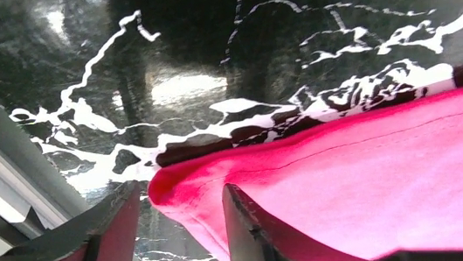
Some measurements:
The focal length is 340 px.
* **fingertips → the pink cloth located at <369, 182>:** 0.08 m
